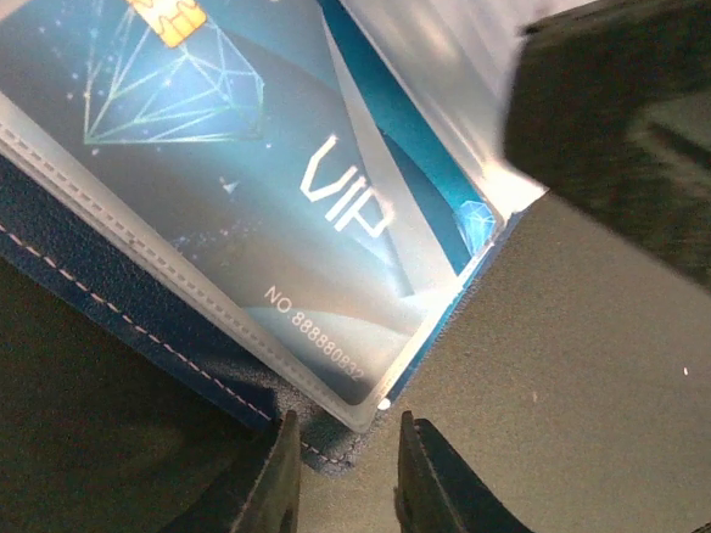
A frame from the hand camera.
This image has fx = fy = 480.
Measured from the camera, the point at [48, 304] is 8 centimetres away.
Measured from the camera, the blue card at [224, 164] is 8 centimetres away.
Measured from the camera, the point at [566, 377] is 14 centimetres away.
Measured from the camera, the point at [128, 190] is 7 centimetres away.
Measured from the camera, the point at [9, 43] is 7 centimetres away.
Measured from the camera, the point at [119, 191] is 7 centimetres away.
